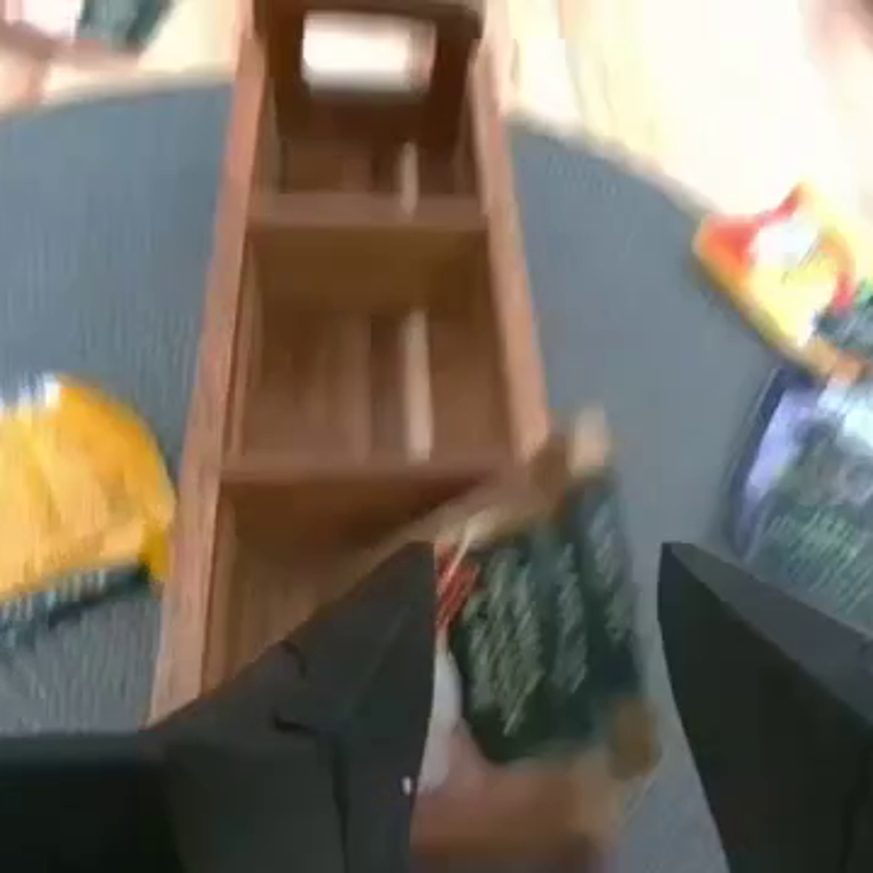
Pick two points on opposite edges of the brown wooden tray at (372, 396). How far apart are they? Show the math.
Actual size ~ 7.9 cm
Edges: (200, 345), (542, 387)
Size in the image = sqrt((542 - 200)**2 + (387 - 345)**2) = 345 px
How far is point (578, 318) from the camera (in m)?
0.262
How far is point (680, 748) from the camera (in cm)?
19.1
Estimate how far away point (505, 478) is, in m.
0.158
